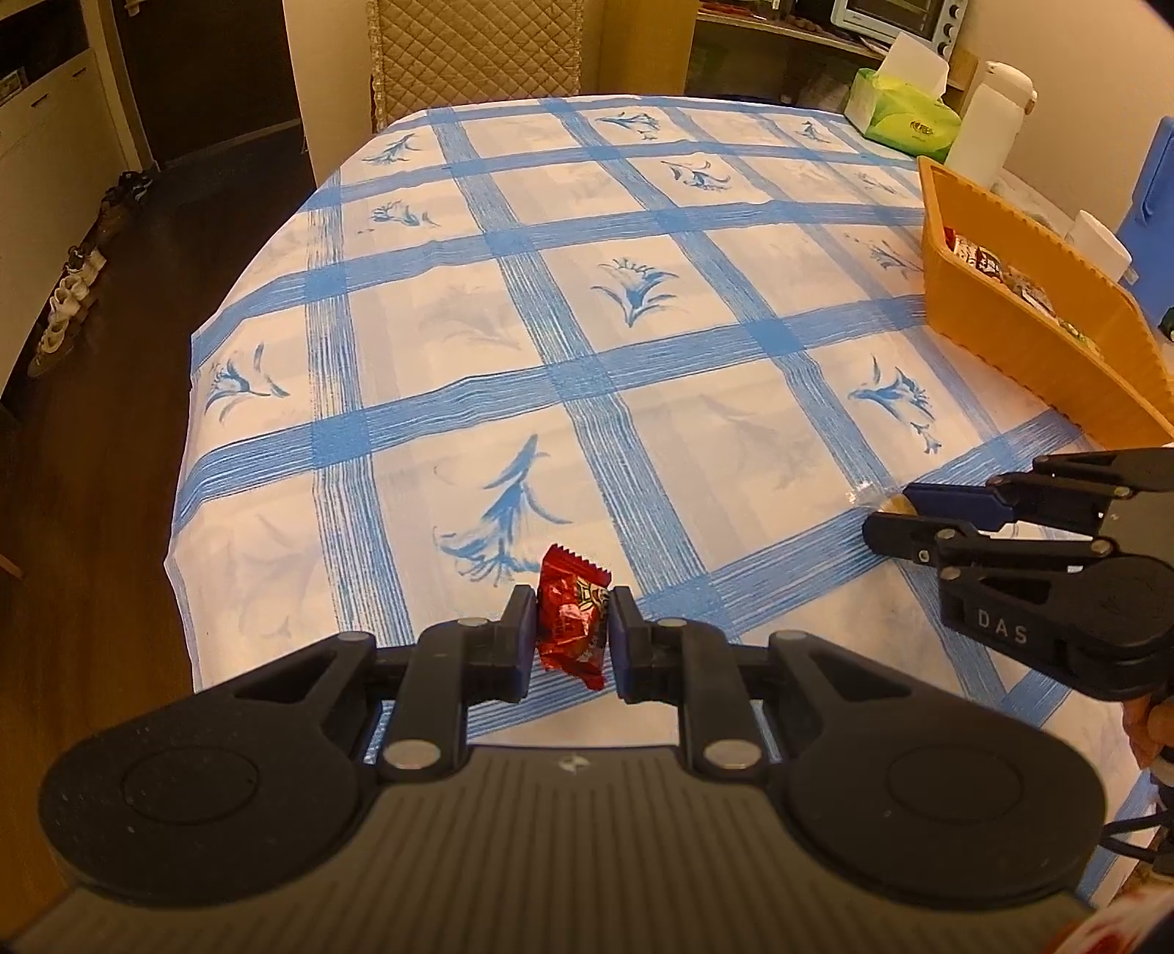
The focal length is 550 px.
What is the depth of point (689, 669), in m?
0.084
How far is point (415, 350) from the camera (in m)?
0.260
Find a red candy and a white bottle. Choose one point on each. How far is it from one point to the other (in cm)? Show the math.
Red candy: pixel (572, 588), depth ≈ 15.2 cm
White bottle: pixel (980, 160), depth ≈ 43.2 cm
Offset in the image plane ≈ 61.9 cm
Depth offset = 43.2 − 15.2 = 28.0 cm
Straight-line distance = √(offset in the image plane² + depth offset²) = √(61.9² + 28.0²) = 67.9 cm
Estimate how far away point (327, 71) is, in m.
0.905
